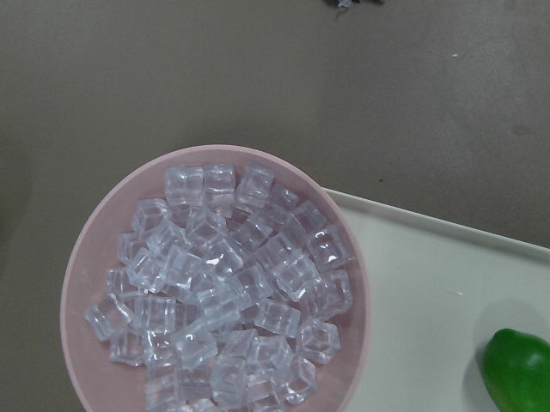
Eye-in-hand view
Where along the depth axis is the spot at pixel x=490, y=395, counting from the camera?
~26.6 cm
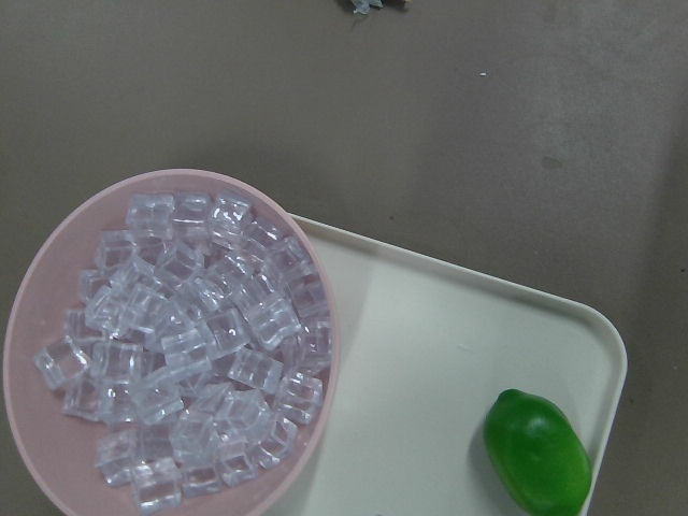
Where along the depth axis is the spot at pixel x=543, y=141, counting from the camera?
~34.0 cm
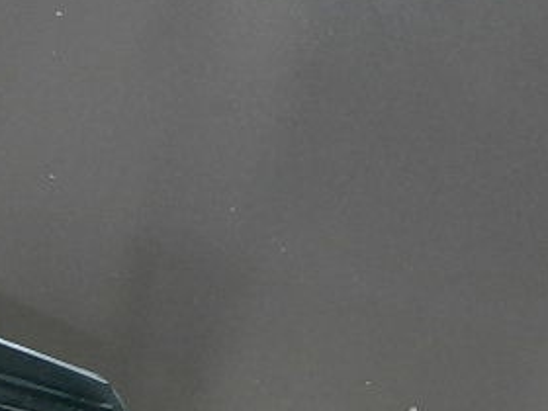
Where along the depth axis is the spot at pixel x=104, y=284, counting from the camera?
~33.5 cm
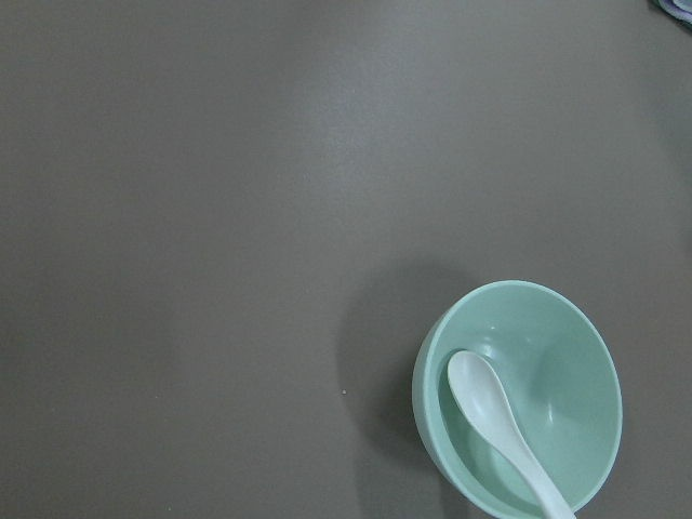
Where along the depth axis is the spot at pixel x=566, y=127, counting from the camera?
~42.0 cm
